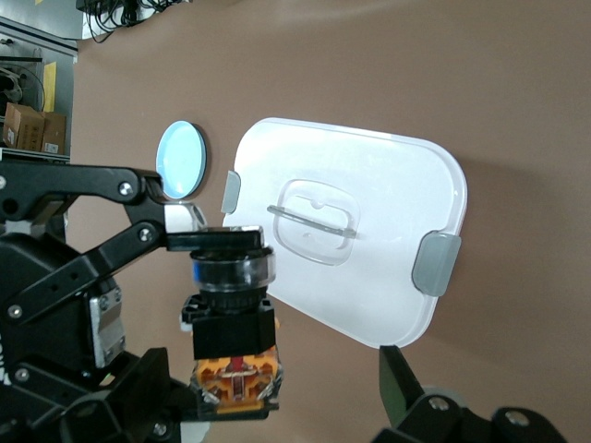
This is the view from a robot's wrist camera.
> So is the switch seen at [232, 309] left of the fingers, or right of them?
Options: left | right
left
> How far is the switch seen at [232, 309] from the tool's pointing line, up or down, in the wrist camera image?
Options: up 3 centimeters | down 3 centimeters
up 3 centimeters
